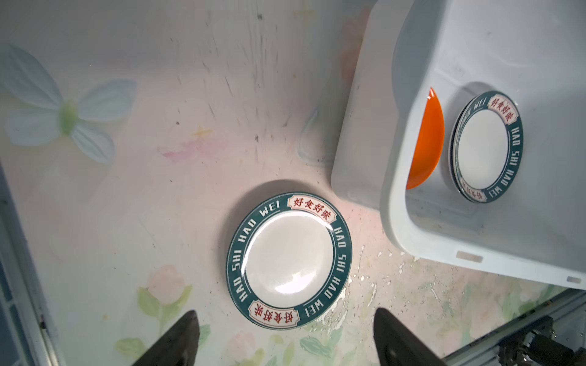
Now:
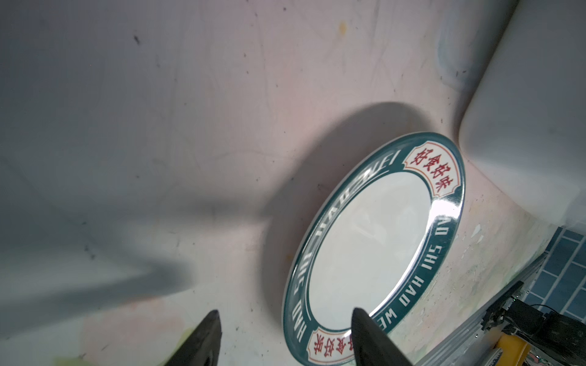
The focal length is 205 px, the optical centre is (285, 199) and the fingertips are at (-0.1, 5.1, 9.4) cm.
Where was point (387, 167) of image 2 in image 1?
[277, 208]
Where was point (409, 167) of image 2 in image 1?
[295, 208]
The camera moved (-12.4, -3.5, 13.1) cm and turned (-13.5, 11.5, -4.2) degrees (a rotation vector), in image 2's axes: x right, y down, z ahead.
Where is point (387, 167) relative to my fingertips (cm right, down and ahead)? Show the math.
Same point in image 1: (277, 208)
Lens distortion: small
Corrected for the turn = (277, 208) rotated by (13.5, -11.5, 4.2) degrees = (235, 156)
Disparity in x = 235 − 387 = -152 px
Pixels from centre = 235 − 285 = -50 px
Depth = (focal length × move right − pixels from centre × move ahead) ÷ disparity = (205 × (-12.4) − (-50) × 13.1) ÷ (-152) = (-2542 − (-655)) ÷ (-152) = -1887 ÷ (-152) = 12.4 cm
Right of the camera = (x − centre x) × depth ÷ focal length = (387 − 285) × 12.4 ÷ 205 = 6.2 cm
Down from the camera = (y − centre y) × depth ÷ focal length = (167 − 199) × 12.4 ÷ 205 = -1.9 cm
From the fingertips = (right, down, depth) − fingertips = (6.2, -1.9, 12.4) − (-0.1, 5.1, 9.4) = (6.3, -7.0, 3.0) cm
Is that point where the fingertips would close? no
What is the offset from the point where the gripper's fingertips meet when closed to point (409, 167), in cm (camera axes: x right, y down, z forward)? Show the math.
Same point in image 1: (295, 208)
Lens distortion: small
Corrected for the turn = (295, 208) rotated by (13.5, -11.5, 4.2) degrees = (254, 158)
Disparity in x = 254 − 409 = -155 px
Pixels from centre = 254 − 285 = -31 px
Depth = (focal length × move right − pixels from centre × move ahead) ÷ disparity = (205 × (-12.4) − (-31) × 13.1) ÷ (-155) = (-2542 − (-406.1)) ÷ (-155) = -2135.9 ÷ (-155) = 13.8 cm
Right of the camera ≈ 8.5 cm
Down from the camera ≈ -2.0 cm
From the fingertips = (right, down, depth) − fingertips = (8.5, -2.0, 13.8) − (-0.1, 5.1, 9.4) = (8.6, -7.1, 4.4) cm
Is that point where the fingertips would close? no
